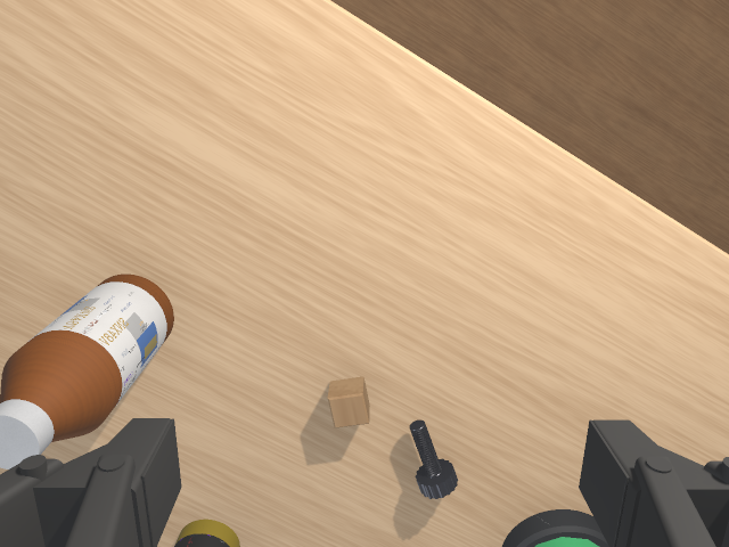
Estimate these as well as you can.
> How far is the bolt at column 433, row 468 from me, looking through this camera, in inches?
16.6in
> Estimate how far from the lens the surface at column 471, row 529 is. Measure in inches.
18.3in
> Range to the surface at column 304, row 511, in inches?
18.2in
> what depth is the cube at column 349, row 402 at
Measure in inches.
15.8in
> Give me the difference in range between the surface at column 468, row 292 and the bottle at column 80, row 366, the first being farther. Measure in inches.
3.7in
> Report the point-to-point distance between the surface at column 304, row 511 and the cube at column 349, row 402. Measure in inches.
4.8in
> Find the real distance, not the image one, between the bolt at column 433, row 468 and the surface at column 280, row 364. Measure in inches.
5.2in
